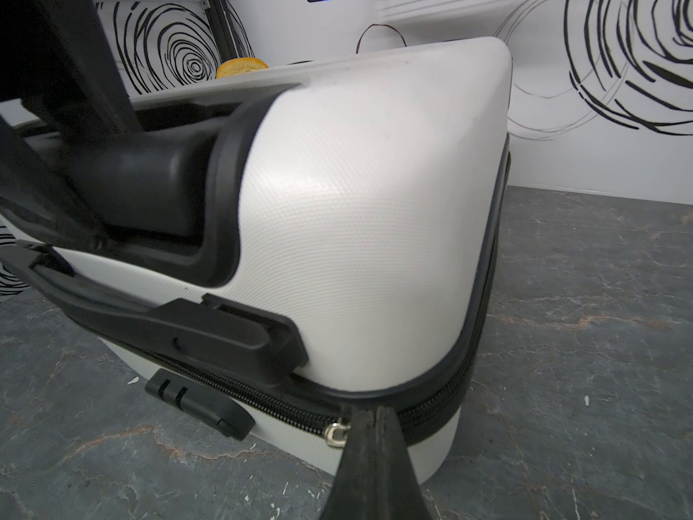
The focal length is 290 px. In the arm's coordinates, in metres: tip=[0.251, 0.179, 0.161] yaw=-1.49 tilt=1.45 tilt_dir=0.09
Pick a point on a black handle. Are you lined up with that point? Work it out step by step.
Black handle: at (235, 340)
Spot straight below the gripper: below the image
Offset right in the image ≈ -0.041 m
Offset up in the image ≈ 0.012 m
Image right, in the arm's axes = (cos(yaw), sin(yaw)) = (cos(-1.49), sin(-1.49)) = (0.081, -0.997)
Image up, in the arm's axes = (-sin(yaw), cos(yaw)) = (0.997, 0.081)
Move = offset right * image right + offset up * image up = -0.041 * (0.081, -0.997) + 0.012 * (0.997, 0.081) = (0.009, 0.042) m
Target = tip + move = (0.251, 0.179) + (0.009, 0.042) = (0.260, 0.221) m
Length of the move = sqrt(0.009^2 + 0.042^2) = 0.043 m
Lined up (within 0.02 m)? 0.043 >= 0.02, so no
